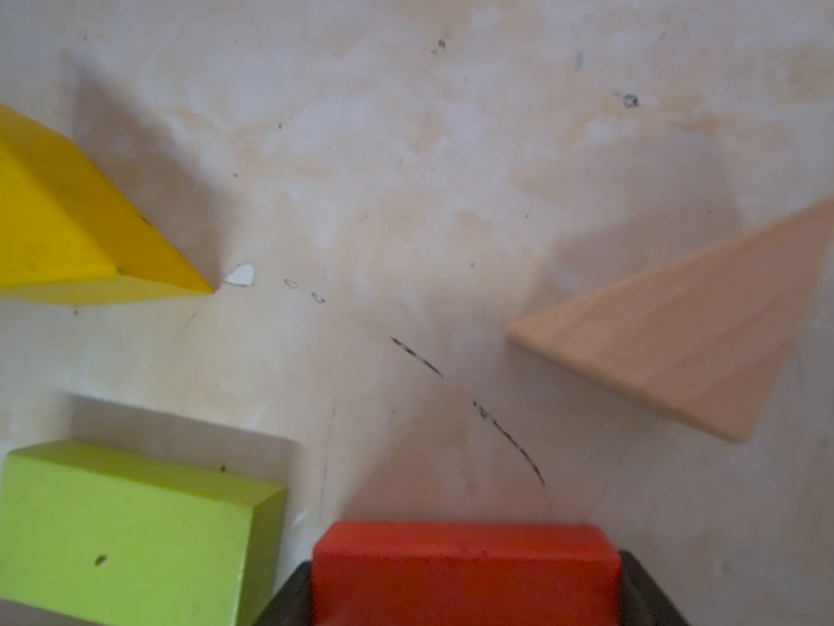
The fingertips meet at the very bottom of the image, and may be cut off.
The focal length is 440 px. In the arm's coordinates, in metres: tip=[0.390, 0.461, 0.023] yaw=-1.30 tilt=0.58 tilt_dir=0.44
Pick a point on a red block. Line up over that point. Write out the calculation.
Red block: pixel (463, 607)
Going straight down, the gripper lands at: (451, 591)
Error right in the image ≈ 0.004 m
Error up in the image ≈ 0.002 m
Image right, in the arm's axes = (cos(yaw), sin(yaw)) = (cos(-1.30), sin(-1.30)) = (0.267, -0.964)
Image up, in the arm's axes = (-sin(yaw), cos(yaw)) = (0.964, 0.267)
Move = error right × image right + error up × image up = 0.004 × (0.267, -0.964) + 0.002 × (0.964, 0.267) = (0.003, -0.003) m
Target = tip + move = (0.390, 0.461) + (0.003, -0.003) = (0.393, 0.458) m
Distance to move = √(0.003² + (-0.003)²) = 0.004 m
Already lined up (within 0.02 m)? 0.004 < 0.02, so yes
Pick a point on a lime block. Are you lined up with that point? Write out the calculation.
Lime block: pixel (124, 547)
Going straight down, the gripper lands at: (451, 591)
Error right in the image ≈ -0.069 m
Error up in the image ≈ 0.009 m
Image right, in the arm's axes = (cos(yaw), sin(yaw)) = (cos(-1.30), sin(-1.30)) = (0.267, -0.964)
Image up, in the arm's axes = (-sin(yaw), cos(yaw)) = (0.964, 0.267)
Move = error right × image right + error up × image up = -0.069 × (0.267, -0.964) + 0.009 × (0.964, 0.267) = (-0.010, 0.069) m
Target = tip + move = (0.390, 0.461) + (-0.010, 0.069) = (0.380, 0.530) m
Distance to move = √((-0.010)² + 0.069²) = 0.070 m
Lined up (within 0.02 m)? 0.070 ≥ 0.02, so no
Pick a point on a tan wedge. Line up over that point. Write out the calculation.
Tan wedge: pixel (681, 336)
Going straight down, the gripper lands at: (451, 591)
Error right in the image ≈ 0.040 m
Error up in the image ≈ 0.049 m
Image right, in the arm's axes = (cos(yaw), sin(yaw)) = (cos(-1.30), sin(-1.30)) = (0.267, -0.964)
Image up, in the arm's axes = (-sin(yaw), cos(yaw)) = (0.964, 0.267)
Move = error right × image right + error up × image up = 0.040 × (0.267, -0.964) + 0.049 × (0.964, 0.267) = (0.058, -0.025) m
Target = tip + move = (0.390, 0.461) + (0.058, -0.025) = (0.448, 0.436) m
Distance to move = √(0.058² + (-0.025)²) = 0.063 m
Already lined up (within 0.02 m)? 0.063 ≥ 0.02, so no
